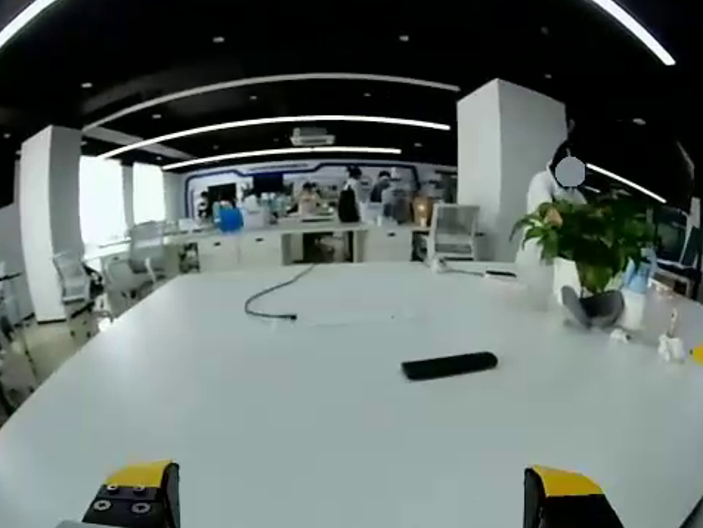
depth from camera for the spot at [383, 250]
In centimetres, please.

The spot at [383, 250] sits about 292.4 cm away.

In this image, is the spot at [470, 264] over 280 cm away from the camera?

No.

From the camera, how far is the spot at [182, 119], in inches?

Looks like 164.8 in.

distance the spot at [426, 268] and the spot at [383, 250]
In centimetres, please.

Best guess: 183.1 cm.

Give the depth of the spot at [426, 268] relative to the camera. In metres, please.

Roughly 1.098 m from the viewpoint.

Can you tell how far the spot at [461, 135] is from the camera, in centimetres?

About 372.1 cm from the camera.

